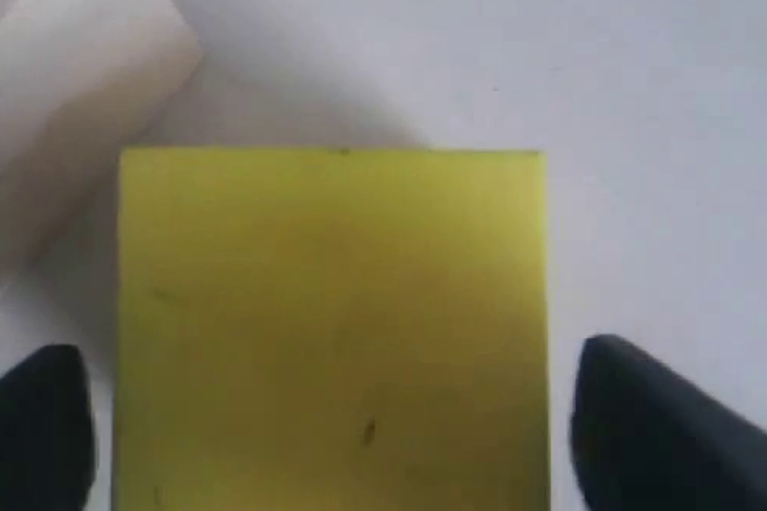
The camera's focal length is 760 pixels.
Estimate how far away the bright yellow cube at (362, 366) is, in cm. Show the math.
Real span: about 5.9 cm
Edges: (119, 366), (545, 366)
Span in the image = 545 - 119 = 426 px
Distance = focal length * real span / span in the image = 760 * 5.9 / 426 = 10.5 cm
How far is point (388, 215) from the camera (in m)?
0.108
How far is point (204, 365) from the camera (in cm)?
10.6
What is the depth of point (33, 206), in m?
0.148
